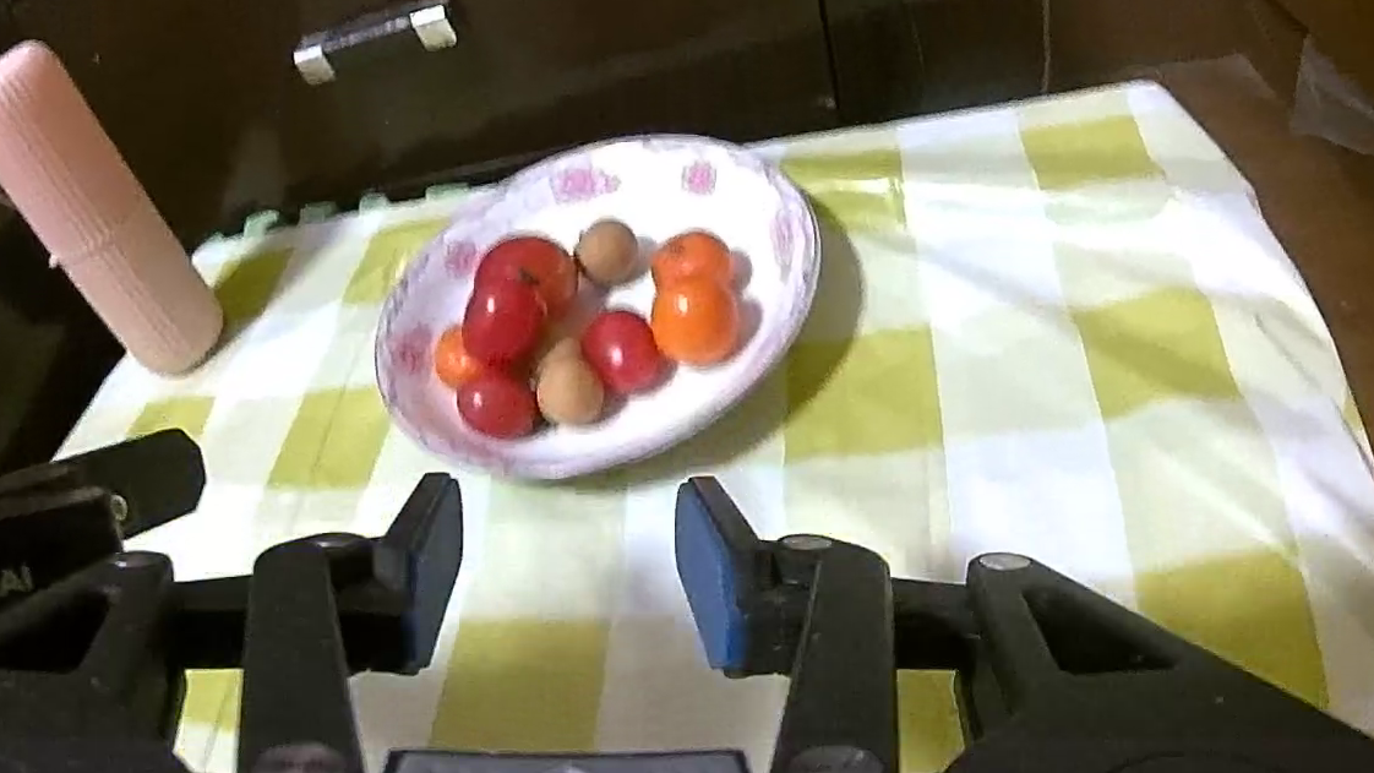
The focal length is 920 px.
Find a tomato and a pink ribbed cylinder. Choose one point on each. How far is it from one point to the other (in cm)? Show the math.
Tomato: at (621, 350), depth ≈ 33.9 cm
Pink ribbed cylinder: at (30, 123), depth ≈ 36.7 cm
Offset across the image ≈ 28.6 cm
Depth offset = 36.7 − 33.9 = 2.8 cm
Straight-line distance = √(offset across the image² + depth offset²) = √(28.6² + 2.8²) = 28.7 cm
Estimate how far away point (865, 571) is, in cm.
8.9
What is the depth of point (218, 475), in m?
0.40
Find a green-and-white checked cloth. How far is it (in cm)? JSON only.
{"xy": [1063, 344], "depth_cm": 29.1}
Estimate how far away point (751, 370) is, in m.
0.31
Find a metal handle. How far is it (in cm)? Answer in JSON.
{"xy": [424, 18], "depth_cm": 44.7}
